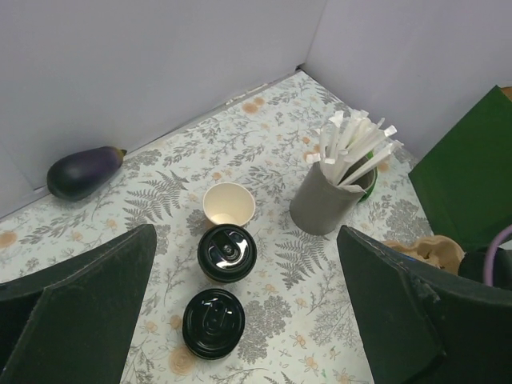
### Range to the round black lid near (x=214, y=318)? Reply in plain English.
Estimated at 46.6 cm.

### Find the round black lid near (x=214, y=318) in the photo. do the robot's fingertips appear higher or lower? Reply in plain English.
The robot's fingertips are higher in the photo.

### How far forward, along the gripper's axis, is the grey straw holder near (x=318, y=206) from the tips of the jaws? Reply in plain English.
25.9 cm more.

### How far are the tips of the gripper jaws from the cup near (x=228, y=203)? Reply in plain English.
41.1 cm from the fingertips.

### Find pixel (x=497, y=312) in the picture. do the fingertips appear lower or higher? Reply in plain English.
In the picture, the fingertips appear higher than pixel (x=497, y=312).

